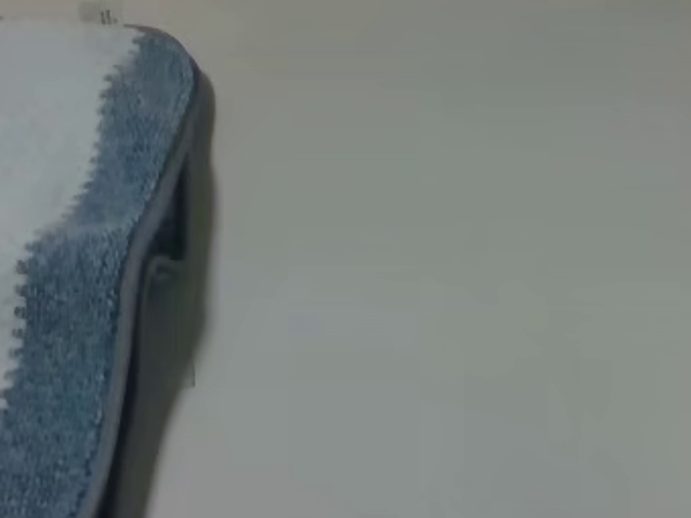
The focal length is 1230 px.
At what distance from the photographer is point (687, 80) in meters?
0.59

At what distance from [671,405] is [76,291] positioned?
0.741ft

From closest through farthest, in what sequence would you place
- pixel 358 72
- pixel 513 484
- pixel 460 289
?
pixel 513 484 → pixel 460 289 → pixel 358 72

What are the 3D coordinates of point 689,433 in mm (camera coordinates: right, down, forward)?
(127, 64, 447)

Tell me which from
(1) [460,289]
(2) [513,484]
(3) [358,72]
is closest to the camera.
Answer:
(2) [513,484]

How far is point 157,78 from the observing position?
1.846ft

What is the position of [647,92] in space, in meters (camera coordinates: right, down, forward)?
(0.143, -0.079, 0.585)

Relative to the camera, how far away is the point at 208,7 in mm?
641

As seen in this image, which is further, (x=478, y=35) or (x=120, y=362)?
(x=478, y=35)

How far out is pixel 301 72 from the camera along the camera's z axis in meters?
0.60

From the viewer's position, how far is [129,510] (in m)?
0.43

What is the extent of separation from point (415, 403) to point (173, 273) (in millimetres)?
113

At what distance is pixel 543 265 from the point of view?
1.673ft

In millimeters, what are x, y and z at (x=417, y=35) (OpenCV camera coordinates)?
(36, -111, 621)

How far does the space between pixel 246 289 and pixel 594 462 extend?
15.8cm

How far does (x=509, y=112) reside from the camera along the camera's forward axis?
1.897ft

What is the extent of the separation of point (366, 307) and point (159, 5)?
0.23 metres

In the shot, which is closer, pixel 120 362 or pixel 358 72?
pixel 120 362

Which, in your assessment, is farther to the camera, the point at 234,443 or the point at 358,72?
the point at 358,72

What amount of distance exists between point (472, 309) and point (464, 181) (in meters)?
0.08

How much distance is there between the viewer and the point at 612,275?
0.50 m

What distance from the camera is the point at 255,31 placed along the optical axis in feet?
2.05
